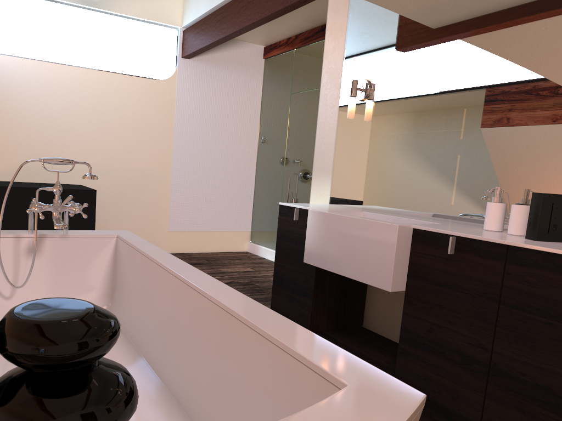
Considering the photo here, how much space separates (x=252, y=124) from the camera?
5938 millimetres

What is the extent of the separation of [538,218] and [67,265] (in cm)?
201

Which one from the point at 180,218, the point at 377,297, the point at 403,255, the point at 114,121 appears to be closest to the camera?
the point at 403,255

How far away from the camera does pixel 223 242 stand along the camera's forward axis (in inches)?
235

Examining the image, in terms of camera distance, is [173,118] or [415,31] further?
[173,118]

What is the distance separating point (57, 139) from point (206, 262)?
6.39 feet

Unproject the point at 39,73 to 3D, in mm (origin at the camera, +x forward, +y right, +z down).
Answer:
(4713, -2343, -1516)

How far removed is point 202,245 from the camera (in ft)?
19.2

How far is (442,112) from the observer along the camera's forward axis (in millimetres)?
2253

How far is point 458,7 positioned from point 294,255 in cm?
143

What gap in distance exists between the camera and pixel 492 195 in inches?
79.5

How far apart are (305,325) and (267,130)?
145 inches

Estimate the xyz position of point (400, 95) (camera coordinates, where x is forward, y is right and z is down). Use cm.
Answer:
(248, 61, -69)

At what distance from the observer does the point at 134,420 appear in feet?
4.57

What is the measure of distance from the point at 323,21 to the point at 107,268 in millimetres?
3539

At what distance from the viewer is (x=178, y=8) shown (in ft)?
17.5

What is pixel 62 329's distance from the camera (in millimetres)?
473

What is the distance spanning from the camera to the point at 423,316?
1.87m

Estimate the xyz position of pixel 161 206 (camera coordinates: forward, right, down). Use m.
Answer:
(5.50, -1.36, -0.26)

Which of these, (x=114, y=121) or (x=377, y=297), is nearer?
(x=377, y=297)

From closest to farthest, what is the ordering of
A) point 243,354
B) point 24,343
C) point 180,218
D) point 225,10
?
point 24,343 < point 243,354 < point 225,10 < point 180,218

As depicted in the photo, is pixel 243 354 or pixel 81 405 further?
pixel 243 354

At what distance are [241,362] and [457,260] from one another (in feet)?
3.02
